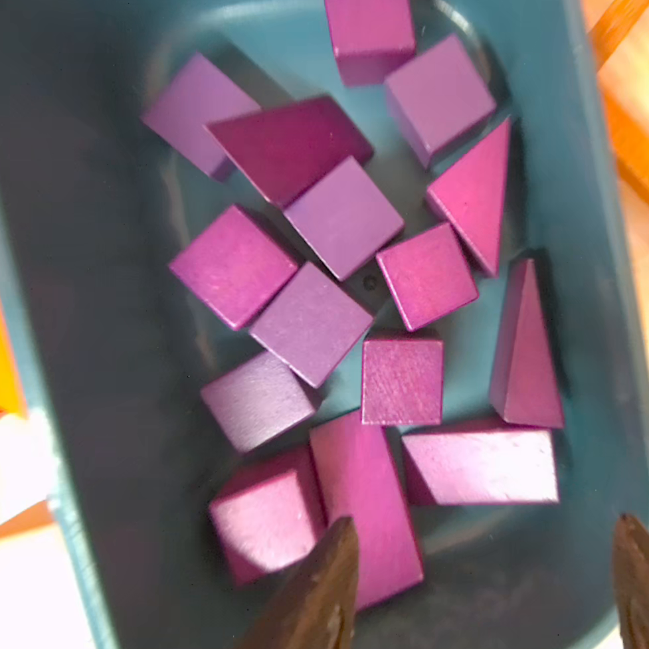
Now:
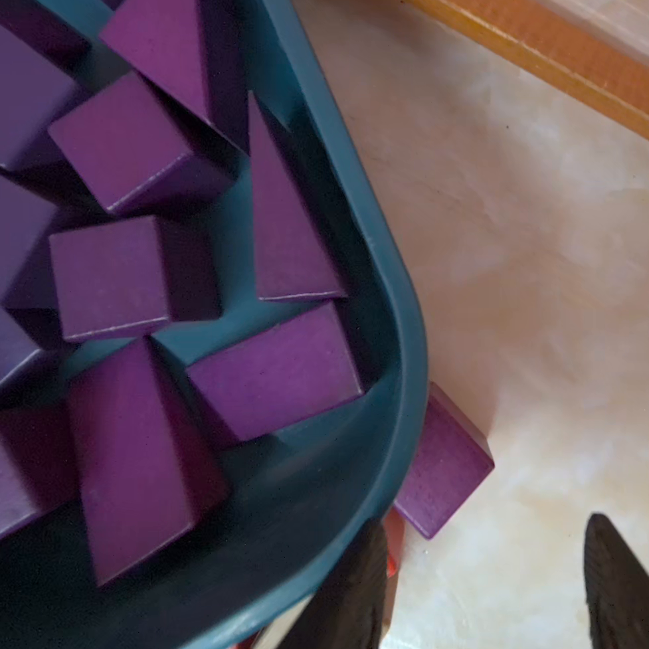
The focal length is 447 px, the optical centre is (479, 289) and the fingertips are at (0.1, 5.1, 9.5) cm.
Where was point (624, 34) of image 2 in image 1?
out of view
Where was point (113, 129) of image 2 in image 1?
[425, 267]
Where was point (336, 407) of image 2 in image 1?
[536, 509]
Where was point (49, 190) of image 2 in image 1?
[364, 302]
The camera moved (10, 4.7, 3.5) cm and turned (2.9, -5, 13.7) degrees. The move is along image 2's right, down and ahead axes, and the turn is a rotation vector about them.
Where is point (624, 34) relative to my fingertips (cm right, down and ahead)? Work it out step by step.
Match in image 1: out of view, so can't triangulate
Depth ≈ 18.0 cm
Right of the camera ≈ 5.8 cm
Down from the camera ≈ -9.6 cm
From the fingertips = (right, down, depth) - fingertips = (5.8, -9.6, 18.0) - (0.1, 5.1, 9.5) = (5.7, -14.7, 8.5) cm
Between the fingers? no
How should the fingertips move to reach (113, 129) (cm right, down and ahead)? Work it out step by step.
Match in image 1: (425, 267)
Lens distortion: small
Without the rotation = (425, 267) rotated by (-2.9, 5, -13.7) degrees = (463, 298)
Disparity in x = 463 - 113 = 350 px
Pixels from centre = 463 - 479 = -16 px
Depth = (focal length · move right - pixels from centre · move ahead) / disparity = (447 · 10 - (-16) · 3.5) / 350 = (4470 - (-56)) / 350 = 4526 / 350 = 12.9 cm
Right of the camera ≈ -10.6 cm
Down from the camera ≈ -4.3 cm
From the fingertips = (right, down, depth) - fingertips = (-10.6, -4.3, 12.9) - (0.1, 5.1, 9.5) = (-10.7, -9.4, 3.4) cm
Between the fingers? no
